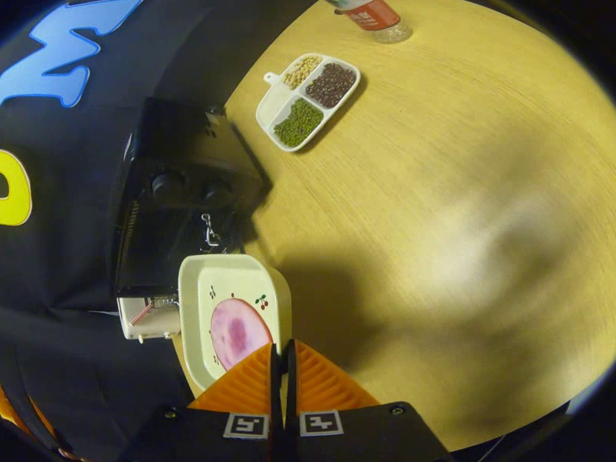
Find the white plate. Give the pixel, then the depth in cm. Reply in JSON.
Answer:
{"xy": [215, 284], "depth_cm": 22.6}

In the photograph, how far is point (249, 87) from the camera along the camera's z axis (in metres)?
0.41

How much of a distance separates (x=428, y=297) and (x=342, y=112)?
0.24 m

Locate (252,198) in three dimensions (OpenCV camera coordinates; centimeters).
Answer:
(-7.6, -5.3, 33.8)

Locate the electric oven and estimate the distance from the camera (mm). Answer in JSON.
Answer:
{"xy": [184, 191], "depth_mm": 262}

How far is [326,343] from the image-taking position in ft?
0.85

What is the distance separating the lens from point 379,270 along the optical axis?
0.23 m

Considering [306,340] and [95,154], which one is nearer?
[306,340]

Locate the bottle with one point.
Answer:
(358, 1)

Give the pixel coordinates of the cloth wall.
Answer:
[36,268]

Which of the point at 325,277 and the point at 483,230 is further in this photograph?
the point at 325,277

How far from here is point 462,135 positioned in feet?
0.56

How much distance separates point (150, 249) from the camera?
32.4 cm

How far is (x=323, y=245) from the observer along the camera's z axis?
275 mm

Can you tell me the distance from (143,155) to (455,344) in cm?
36.0

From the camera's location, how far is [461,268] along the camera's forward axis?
0.17 m

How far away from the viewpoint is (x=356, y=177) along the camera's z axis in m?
0.25

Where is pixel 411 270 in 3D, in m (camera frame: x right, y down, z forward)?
(0.092, 0.038, 0.203)

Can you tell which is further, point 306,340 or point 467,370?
point 306,340

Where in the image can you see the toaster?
(145, 319)

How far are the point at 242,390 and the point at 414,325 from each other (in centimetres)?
16.8
